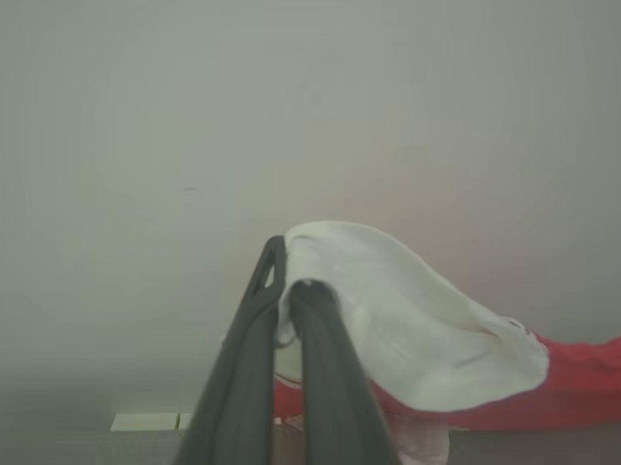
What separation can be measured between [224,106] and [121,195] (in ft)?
0.467

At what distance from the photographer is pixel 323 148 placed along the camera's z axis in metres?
0.308

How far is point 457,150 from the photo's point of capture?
1.044ft

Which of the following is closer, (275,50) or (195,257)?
(275,50)

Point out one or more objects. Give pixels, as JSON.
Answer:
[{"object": "garment", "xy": [613, 381]}, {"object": "white sleeve", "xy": [407, 323]}]

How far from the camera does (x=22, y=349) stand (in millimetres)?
387

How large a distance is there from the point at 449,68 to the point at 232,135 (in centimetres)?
20.8

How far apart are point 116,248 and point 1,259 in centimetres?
13.6

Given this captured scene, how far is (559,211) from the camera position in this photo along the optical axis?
360 mm

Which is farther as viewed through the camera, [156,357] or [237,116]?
[156,357]

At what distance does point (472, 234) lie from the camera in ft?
1.199

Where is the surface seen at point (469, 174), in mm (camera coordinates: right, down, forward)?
(165, -61, 331)

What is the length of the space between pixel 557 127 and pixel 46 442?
0.537 metres

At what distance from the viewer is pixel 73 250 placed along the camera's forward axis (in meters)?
0.343

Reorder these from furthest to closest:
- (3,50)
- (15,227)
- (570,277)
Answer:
(570,277)
(15,227)
(3,50)

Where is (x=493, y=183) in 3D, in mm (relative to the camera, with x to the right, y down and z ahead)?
(194, -53, 338)

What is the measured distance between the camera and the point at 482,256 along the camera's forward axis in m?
0.380

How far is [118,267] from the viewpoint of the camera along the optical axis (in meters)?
0.357
